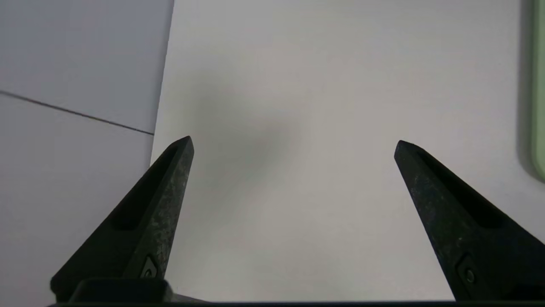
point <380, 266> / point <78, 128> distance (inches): 13
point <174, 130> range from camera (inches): 14
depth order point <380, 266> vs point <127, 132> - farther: point <127, 132>
